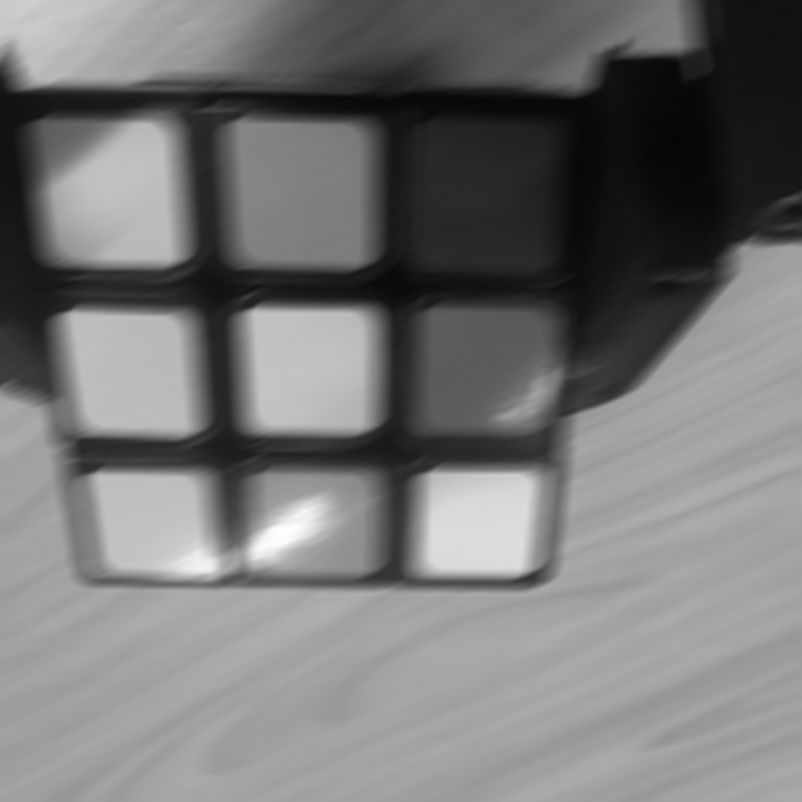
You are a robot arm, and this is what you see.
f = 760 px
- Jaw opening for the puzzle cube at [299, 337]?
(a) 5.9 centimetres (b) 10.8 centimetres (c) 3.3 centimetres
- (a) 5.9 centimetres
